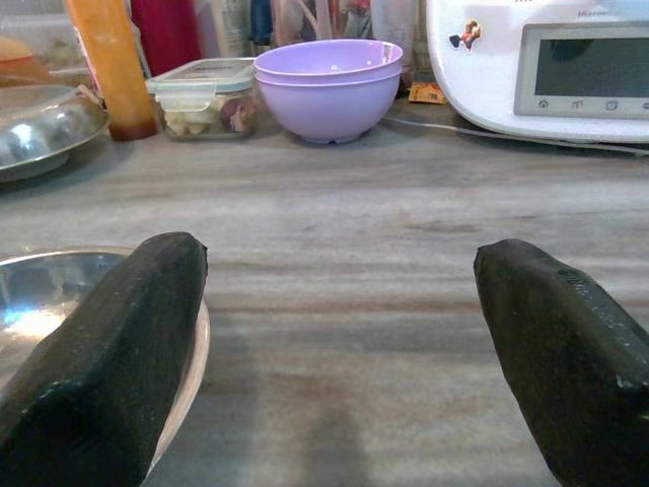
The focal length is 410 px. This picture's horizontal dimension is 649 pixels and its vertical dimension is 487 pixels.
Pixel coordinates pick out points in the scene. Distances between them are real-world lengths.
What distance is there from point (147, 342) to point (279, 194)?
0.776 feet

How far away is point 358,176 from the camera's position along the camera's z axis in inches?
12.50

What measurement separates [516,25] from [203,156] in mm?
292

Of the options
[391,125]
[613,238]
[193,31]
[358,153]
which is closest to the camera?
[613,238]

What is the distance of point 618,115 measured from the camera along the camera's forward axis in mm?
314

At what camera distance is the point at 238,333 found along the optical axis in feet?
0.59

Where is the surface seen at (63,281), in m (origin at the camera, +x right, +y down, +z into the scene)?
(-0.117, 0.019, 0.183)

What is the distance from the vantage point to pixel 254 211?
27.7 cm

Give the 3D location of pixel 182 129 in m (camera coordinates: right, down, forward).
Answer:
(-0.144, -0.110, 0.412)

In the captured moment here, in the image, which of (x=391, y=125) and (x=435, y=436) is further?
(x=391, y=125)

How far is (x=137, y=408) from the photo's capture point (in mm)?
63

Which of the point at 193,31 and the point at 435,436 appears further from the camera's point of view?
the point at 193,31

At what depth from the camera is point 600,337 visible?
0.06 meters

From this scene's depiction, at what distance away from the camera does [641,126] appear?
0.31 meters

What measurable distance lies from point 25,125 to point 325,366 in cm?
31.6

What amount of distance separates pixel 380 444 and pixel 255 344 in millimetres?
66

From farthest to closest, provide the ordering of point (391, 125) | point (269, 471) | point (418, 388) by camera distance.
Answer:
point (391, 125) > point (418, 388) > point (269, 471)

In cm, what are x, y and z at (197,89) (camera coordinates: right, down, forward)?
(-11.9, -13.9, 38.1)

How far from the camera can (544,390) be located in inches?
2.80

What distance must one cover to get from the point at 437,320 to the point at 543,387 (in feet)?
0.35

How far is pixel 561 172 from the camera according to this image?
30.3cm

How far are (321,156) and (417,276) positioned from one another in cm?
18.3

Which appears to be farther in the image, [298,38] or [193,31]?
[193,31]
